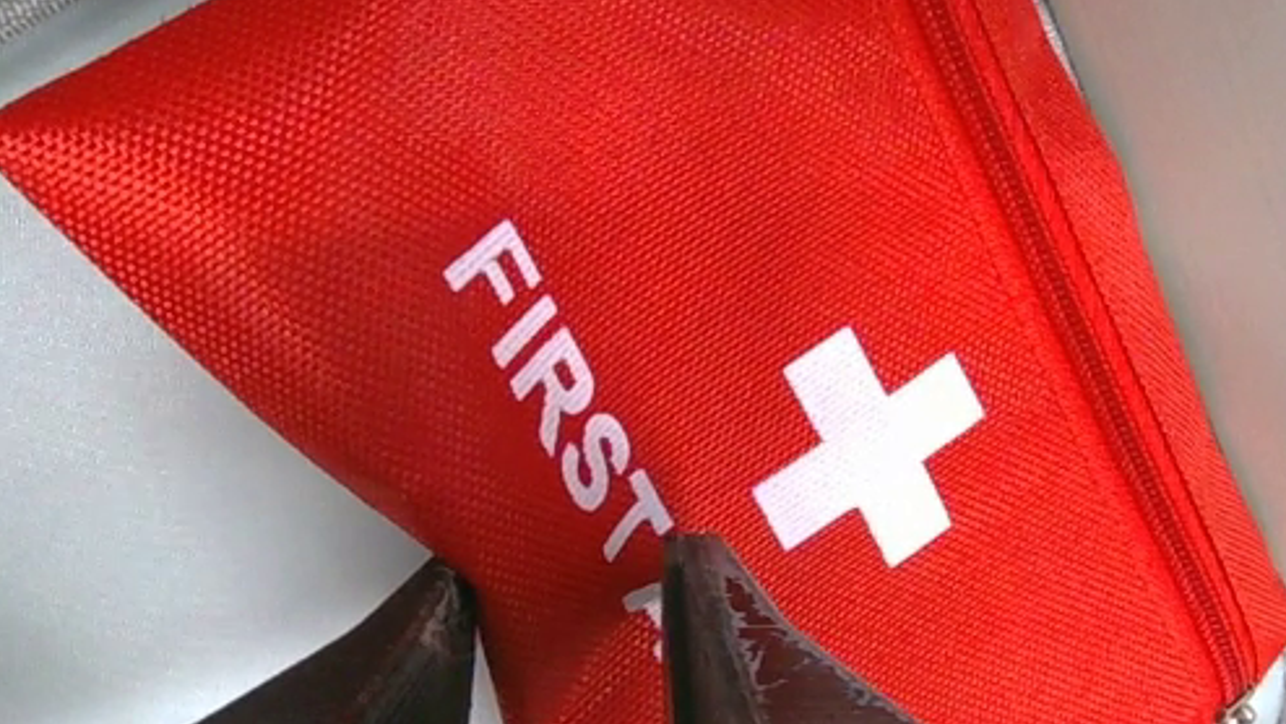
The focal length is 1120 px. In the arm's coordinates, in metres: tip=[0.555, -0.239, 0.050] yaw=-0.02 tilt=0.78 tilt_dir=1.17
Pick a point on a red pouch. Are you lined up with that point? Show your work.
Red pouch: pixel (605, 188)
Spot straight below the gripper: (590, 559)
Gap right in the image ≈ 0.000 m
Gap up in the image ≈ 0.048 m
Image right, in the arm's axes = (cos(yaw), sin(yaw)) = (cos(-0.02), sin(-0.02)) = (1.000, -0.020)
Image up, in the arm's axes = (-sin(yaw), cos(yaw)) = (0.020, 1.000)
Move = gap right × image right + gap up × image up = 0.000 × (1.000, -0.020) + 0.048 × (0.020, 1.000) = (0.001, 0.048) m
Target = tip + move = (0.555, -0.239) + (0.001, 0.048) = (0.556, -0.191) m
Length of the move = √(0.001² + 0.048²) = 0.048 m
Lined up (within 0.02 m)? 0.048 ≥ 0.02, so no
